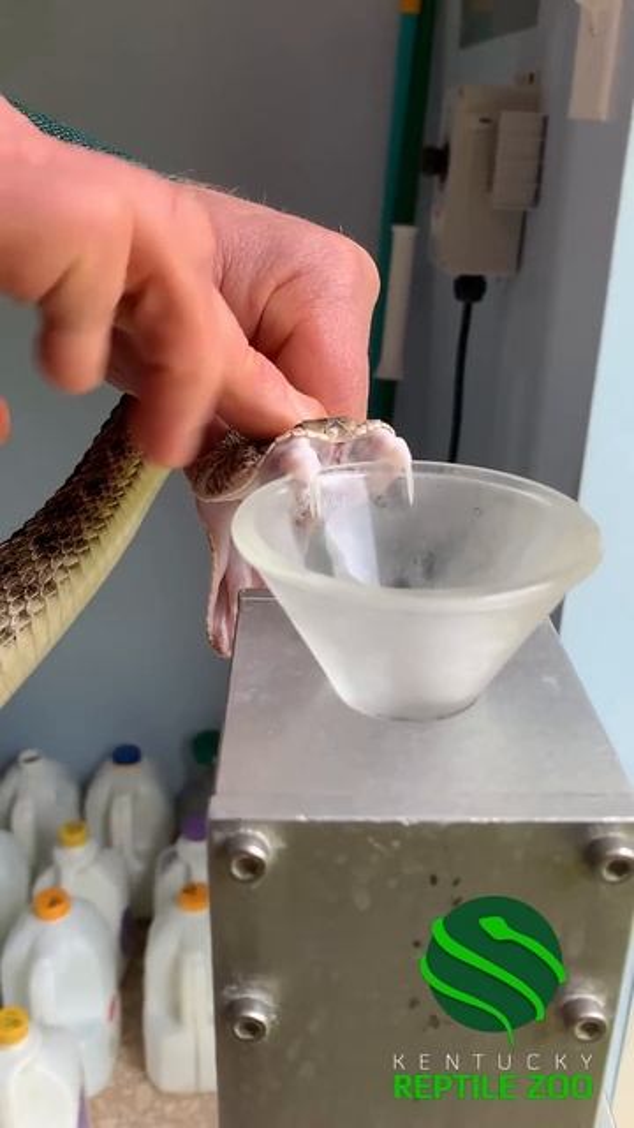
[request] How long would the white plastic jug located at 180,996 be if I held it up to a ruler? No need to be exact.
[reply] Around 0.2 m
[request] Depth of the white plastic jug located at 180,996 from the viewer? No need to be exact.
[reply] Around 1.8 m
